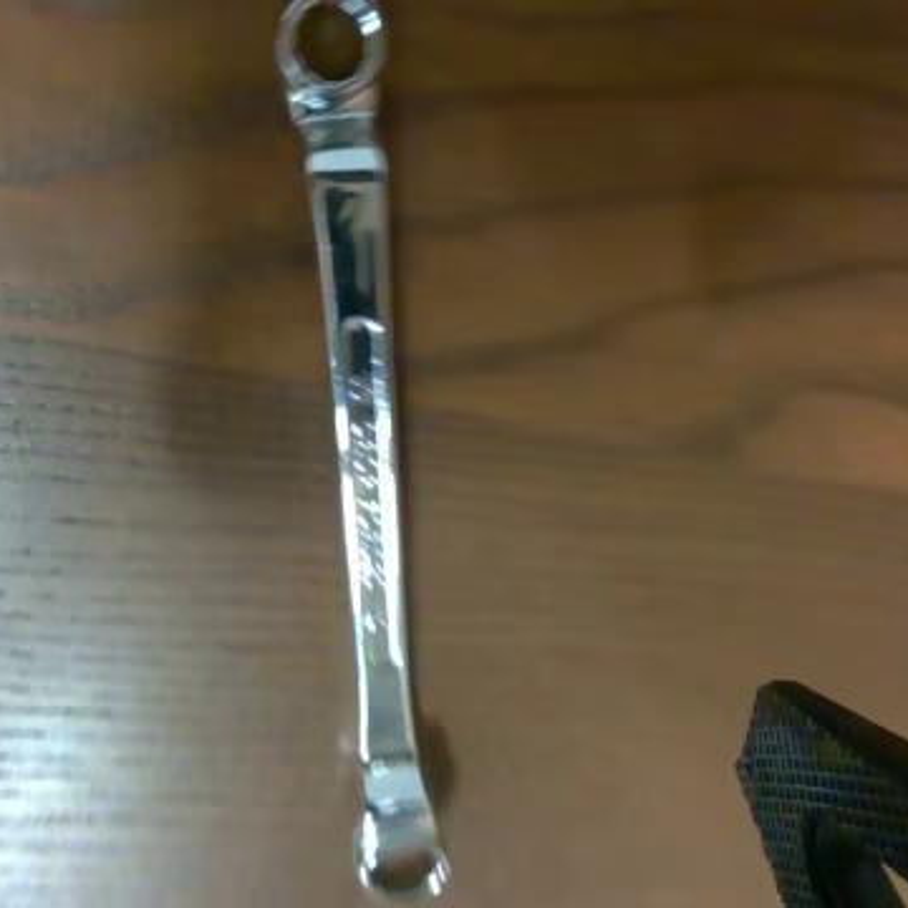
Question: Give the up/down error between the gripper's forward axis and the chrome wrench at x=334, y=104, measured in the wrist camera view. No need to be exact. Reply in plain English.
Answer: You need 3 inches up.

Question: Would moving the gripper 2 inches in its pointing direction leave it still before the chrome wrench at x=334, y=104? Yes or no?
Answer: yes

